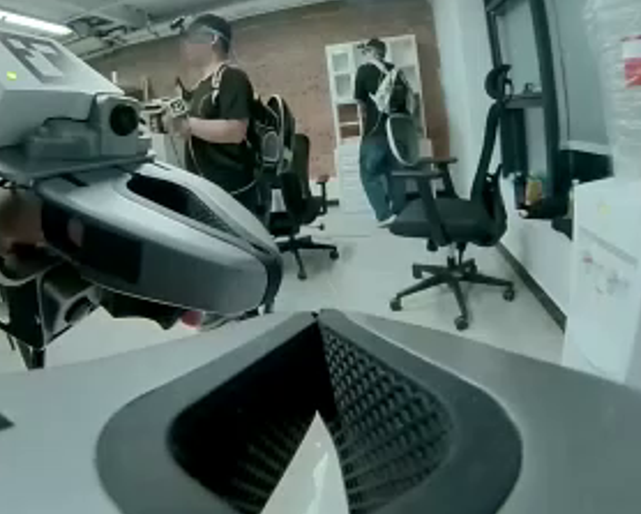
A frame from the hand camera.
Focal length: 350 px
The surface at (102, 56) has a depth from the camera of 158 inches.
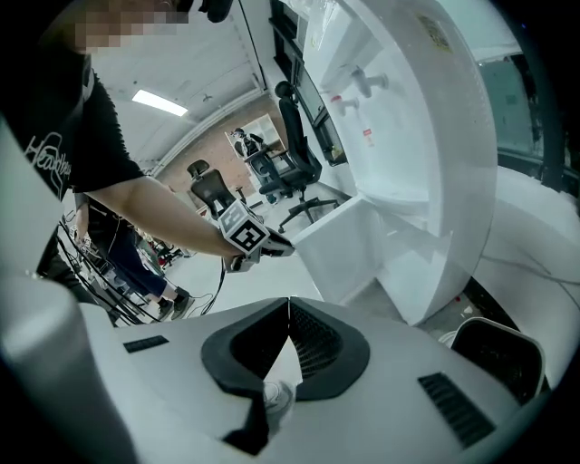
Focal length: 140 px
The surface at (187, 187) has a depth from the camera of 136 inches.
